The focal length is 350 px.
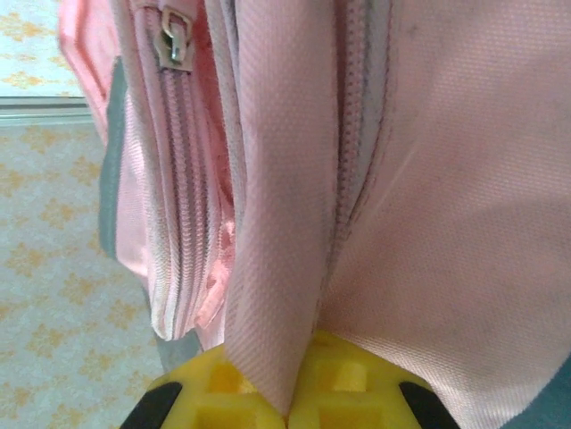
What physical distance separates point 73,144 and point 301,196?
28.87 inches

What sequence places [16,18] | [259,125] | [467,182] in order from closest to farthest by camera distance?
1. [259,125]
2. [467,182]
3. [16,18]

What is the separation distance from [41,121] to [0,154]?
8.7 cm

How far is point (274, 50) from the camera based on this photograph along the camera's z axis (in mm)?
66

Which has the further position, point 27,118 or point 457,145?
point 27,118

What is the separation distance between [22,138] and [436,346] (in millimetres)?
754

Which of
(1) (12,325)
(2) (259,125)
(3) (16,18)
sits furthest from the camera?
(1) (12,325)

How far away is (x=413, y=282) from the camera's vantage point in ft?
0.324

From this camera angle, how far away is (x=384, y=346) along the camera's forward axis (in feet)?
0.329

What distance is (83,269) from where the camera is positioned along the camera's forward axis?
25.20 inches

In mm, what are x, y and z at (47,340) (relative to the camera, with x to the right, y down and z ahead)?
(-416, 221, 594)

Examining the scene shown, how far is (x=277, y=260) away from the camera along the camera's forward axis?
2.84 inches

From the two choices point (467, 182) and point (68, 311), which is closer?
point (467, 182)

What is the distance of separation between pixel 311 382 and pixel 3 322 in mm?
699

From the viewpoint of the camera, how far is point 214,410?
62 millimetres

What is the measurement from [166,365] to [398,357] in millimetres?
597

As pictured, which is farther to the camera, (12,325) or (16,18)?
(12,325)

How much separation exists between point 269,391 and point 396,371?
2.7 cm

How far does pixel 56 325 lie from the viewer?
0.605m

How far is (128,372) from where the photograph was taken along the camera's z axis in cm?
65.4

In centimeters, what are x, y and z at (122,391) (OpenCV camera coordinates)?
(-31.1, 33.6, 64.5)

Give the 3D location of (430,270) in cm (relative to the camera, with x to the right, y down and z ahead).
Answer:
(4.0, 1.6, 9.7)

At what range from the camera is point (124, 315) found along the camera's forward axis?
2.183ft
